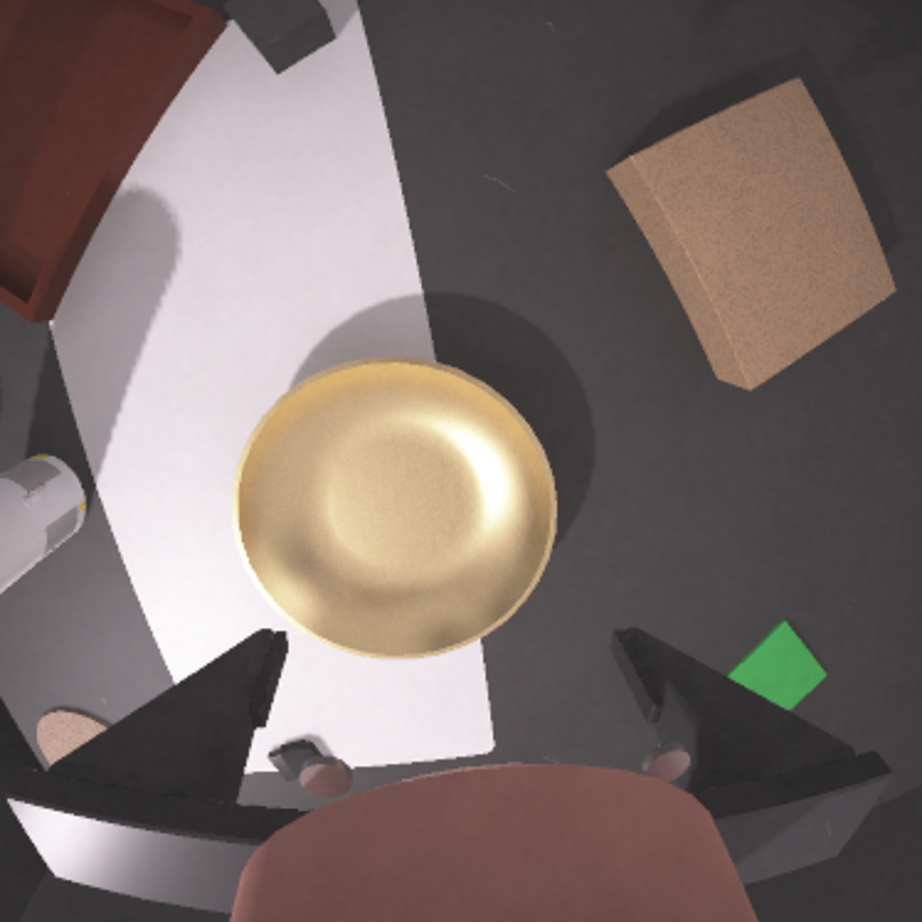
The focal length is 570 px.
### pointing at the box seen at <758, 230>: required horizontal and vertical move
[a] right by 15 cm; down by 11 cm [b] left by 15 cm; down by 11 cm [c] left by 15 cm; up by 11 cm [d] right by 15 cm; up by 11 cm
[d]

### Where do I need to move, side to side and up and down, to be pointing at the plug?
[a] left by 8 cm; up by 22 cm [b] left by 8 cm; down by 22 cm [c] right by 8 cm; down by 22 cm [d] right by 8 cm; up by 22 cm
[b]

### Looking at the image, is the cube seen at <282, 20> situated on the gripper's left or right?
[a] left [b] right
[a]

